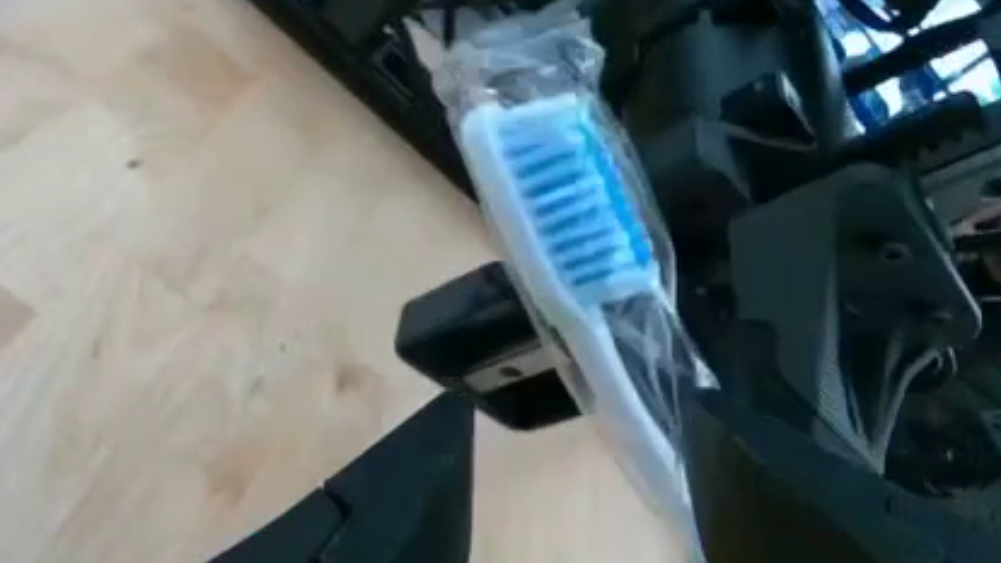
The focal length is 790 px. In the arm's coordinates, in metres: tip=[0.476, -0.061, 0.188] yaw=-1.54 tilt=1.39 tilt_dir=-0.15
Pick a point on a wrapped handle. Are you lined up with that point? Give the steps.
Wrapped handle: at (639, 404)
Going straight down, the gripper lands at: (576, 415)
Error right in the picture ≈ 0.006 m
Error up in the picture ≈ 0.003 m
Picture right, in the arm's axes = (cos(yaw), sin(yaw)) = (cos(-1.54), sin(-1.54)) = (0.031, -1.000)
Picture up, in the arm's axes = (-sin(yaw), cos(yaw)) = (1.000, 0.031)
Move = error right * picture right + error up * picture up = 0.006 * (0.031, -1.000) + 0.003 * (1.000, 0.031) = (0.003, -0.006) m
Goal = tip + move = (0.476, -0.061) + (0.003, -0.006) = (0.479, -0.067) m
Distance to move = sqrt(0.003^2 + (-0.006)^2) = 0.007 m
Lined up (within 0.02 m)? 0.007 < 0.02, so yes
